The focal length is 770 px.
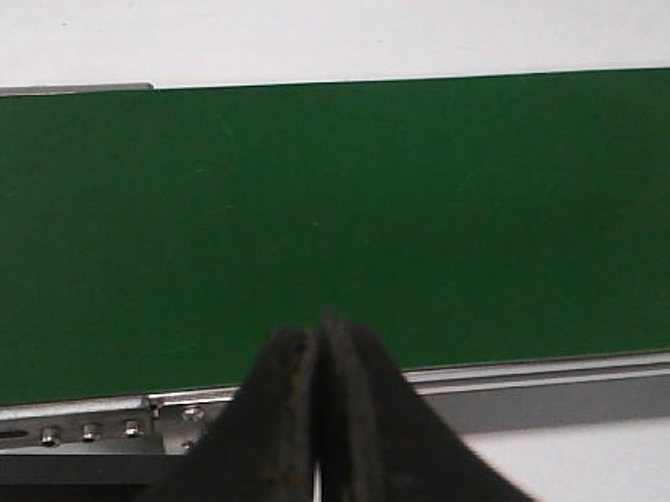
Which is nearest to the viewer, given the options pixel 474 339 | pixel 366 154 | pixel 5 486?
pixel 5 486

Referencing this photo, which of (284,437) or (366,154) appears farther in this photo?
(366,154)

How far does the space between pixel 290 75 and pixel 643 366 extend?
26.3 cm

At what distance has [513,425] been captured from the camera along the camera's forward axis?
35.6 cm

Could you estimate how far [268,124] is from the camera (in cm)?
35.5

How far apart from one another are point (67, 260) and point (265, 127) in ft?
0.348

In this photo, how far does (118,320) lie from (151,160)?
79mm

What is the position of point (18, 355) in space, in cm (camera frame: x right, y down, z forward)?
(-11.6, 3.8, 28.5)

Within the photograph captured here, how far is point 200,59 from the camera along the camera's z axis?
0.467m

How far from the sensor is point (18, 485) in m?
0.267

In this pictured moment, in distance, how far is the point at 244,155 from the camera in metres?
0.344

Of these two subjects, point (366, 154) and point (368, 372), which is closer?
point (368, 372)

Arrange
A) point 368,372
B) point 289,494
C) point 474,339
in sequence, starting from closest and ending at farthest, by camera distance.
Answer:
point 289,494 < point 368,372 < point 474,339

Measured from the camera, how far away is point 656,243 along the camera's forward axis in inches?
13.11

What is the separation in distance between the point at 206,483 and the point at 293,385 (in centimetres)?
2.3

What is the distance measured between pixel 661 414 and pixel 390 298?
147 mm

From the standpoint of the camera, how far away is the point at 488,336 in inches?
11.97

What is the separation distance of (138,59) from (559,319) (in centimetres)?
29.4

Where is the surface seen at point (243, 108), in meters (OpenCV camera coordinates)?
(-0.043, -0.067, 0.359)

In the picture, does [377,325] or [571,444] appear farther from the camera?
[571,444]

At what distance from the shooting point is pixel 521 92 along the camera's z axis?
37.6cm

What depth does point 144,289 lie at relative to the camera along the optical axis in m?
0.305

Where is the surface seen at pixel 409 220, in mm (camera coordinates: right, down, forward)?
(32, -13, 331)
